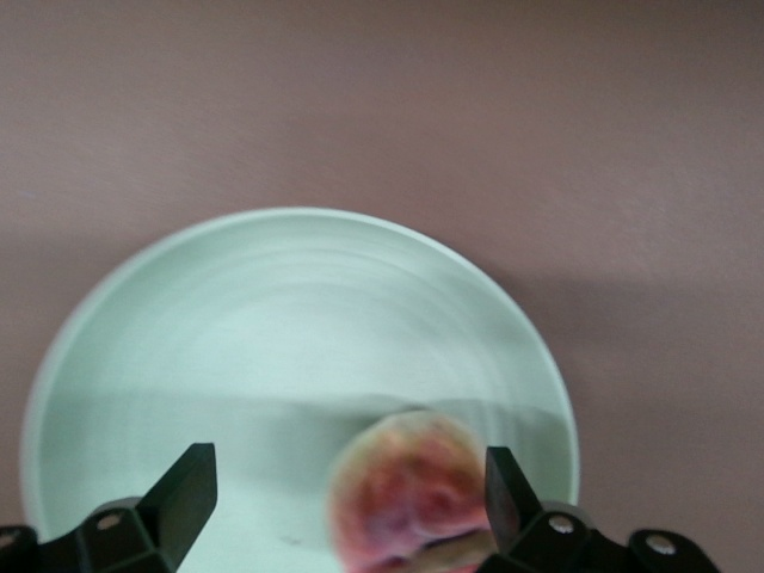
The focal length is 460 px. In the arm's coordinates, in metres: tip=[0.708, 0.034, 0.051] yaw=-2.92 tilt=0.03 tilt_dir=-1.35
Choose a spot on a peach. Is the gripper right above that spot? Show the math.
Peach: at (407, 504)
Going straight down, the gripper lands at: (360, 410)
Gap right in the image ≈ 0.018 m
Gap up in the image ≈ -0.015 m
Image right, in the arm's axes = (cos(yaw), sin(yaw)) = (cos(-2.92), sin(-2.92)) = (-0.976, -0.220)
Image up, in the arm's axes = (-sin(yaw), cos(yaw)) = (0.220, -0.976)
Move = gap right * image right + gap up * image up = 0.018 * (-0.976, -0.220) + (-0.015) * (0.220, -0.976) = (-0.021, 0.011) m
Target = tip + move = (0.708, 0.034) + (-0.021, 0.011) = (0.687, 0.045) m
Length of the move = sqrt((-0.021)^2 + 0.011^2) = 0.024 m
Lined up (within 0.02 m)? 0.024 >= 0.02, so no
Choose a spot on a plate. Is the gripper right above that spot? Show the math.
Plate: at (264, 333)
Going straight down, the gripper lands at: (360, 410)
Gap right in the image ≈ -0.042 m
Gap up in the image ≈ 0.036 m
Image right, in the arm's axes = (cos(yaw), sin(yaw)) = (cos(-2.92), sin(-2.92)) = (-0.976, -0.220)
Image up, in the arm's axes = (-sin(yaw), cos(yaw)) = (0.220, -0.976)
Move = gap right * image right + gap up * image up = -0.042 * (-0.976, -0.220) + 0.036 * (0.220, -0.976) = (0.049, -0.026) m
Target = tip + move = (0.708, 0.034) + (0.049, -0.026) = (0.757, 0.008) m
Length of the move = sqrt(0.049^2 + (-0.026)^2) = 0.055 m
Lined up (within 0.02 m)? 0.055 >= 0.02, so no
